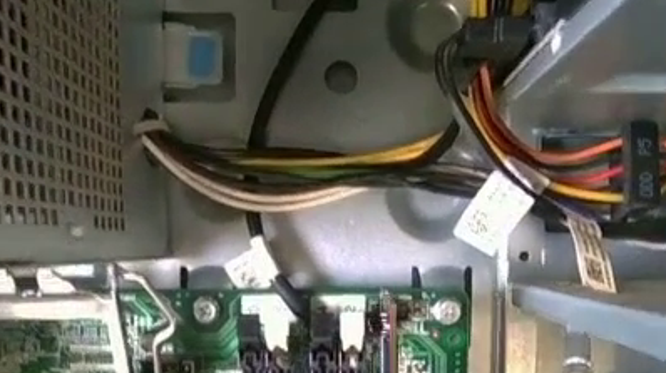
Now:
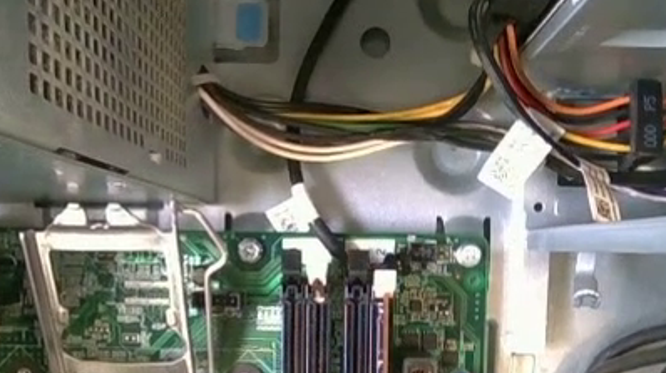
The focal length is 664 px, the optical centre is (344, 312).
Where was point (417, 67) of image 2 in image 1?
[388, 104]
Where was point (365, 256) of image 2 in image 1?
[331, 319]
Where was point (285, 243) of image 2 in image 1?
[244, 301]
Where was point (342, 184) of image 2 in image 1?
[307, 234]
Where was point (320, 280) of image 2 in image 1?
[281, 347]
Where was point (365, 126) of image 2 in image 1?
[331, 172]
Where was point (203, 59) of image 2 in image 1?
[149, 100]
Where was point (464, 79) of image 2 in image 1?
[440, 117]
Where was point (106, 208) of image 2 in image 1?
[37, 274]
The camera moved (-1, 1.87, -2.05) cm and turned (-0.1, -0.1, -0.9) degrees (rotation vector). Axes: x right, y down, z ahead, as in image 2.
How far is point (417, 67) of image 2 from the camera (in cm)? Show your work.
In image 1: (388, 104)
Lens distortion: small
Corrected for the turn = (388, 104) rotated by (0.1, 0.1, 0.9) degrees = (392, 103)
Parallax in y = 103 − 67 = 36 px
Pixels from centre = 103 − 312 = -209 px
Depth = (focal length × move down − pixels from centre × move ahead) / parallax = (664 × 1.87 − (-209) × (-2.05)) / 36 = (1241.68 − 428.45) / 36 = 813.23 / 36 = 22.6 cm
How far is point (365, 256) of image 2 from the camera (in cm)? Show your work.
In image 1: (331, 319)
Lens distortion: small
Corrected for the turn = (331, 319) rotated by (0.1, 0.1, 0.9) degrees = (332, 318)
Parallax in y = 318 − 256 = 62 px
Pixels from centre = 318 − 312 = 6 px
Depth = (focal length × move down − pixels from centre × move ahead) / parallax = (664 × 1.87 − 6 × (-2.05)) / 62 = (1241.68 − (-12.3)) / 62 = 1253.98 / 62 = 20.2 cm
